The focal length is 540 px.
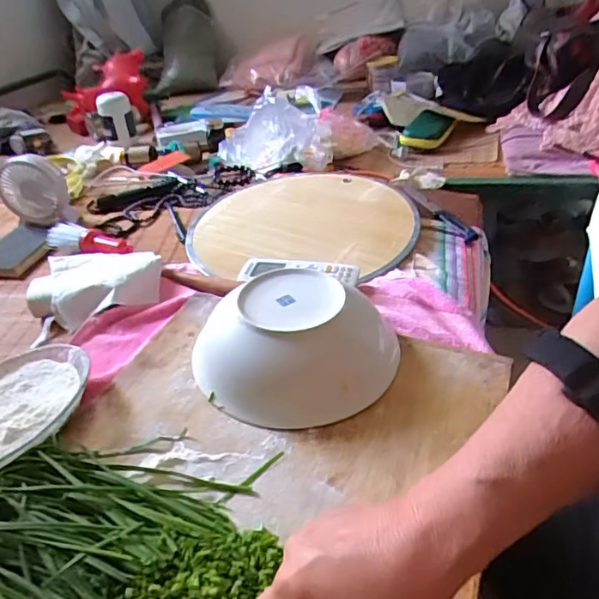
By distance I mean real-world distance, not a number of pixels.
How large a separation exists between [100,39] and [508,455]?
5.944 feet

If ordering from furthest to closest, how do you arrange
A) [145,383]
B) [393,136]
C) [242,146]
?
[393,136], [242,146], [145,383]

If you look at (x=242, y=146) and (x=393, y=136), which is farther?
(x=393, y=136)

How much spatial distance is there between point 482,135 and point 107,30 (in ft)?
3.792

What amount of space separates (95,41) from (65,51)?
0.273 meters

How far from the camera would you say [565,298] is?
1.304 metres

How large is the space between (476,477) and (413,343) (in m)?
0.305

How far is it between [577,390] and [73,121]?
5.110 ft

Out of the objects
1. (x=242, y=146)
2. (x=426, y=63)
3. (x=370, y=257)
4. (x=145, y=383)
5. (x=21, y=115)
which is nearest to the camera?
(x=145, y=383)

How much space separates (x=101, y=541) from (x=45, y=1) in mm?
1888

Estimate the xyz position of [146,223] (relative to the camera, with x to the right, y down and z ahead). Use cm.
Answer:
(-25.1, -12.4, 88.3)

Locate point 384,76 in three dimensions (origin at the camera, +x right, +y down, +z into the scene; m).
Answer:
(0.240, -0.633, 1.535)

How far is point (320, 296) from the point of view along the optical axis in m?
0.531

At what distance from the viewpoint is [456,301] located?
672mm

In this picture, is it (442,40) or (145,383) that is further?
(442,40)

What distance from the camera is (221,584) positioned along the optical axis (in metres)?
0.356

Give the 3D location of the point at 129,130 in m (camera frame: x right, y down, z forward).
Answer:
(-0.406, -0.404, 1.288)

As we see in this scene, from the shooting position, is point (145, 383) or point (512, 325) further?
point (512, 325)

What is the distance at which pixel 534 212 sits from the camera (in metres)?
1.539

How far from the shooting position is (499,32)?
64.48 inches

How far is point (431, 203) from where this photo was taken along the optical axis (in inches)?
35.05

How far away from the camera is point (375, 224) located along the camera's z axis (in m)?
0.786

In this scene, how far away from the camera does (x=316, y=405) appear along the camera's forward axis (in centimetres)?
48.4
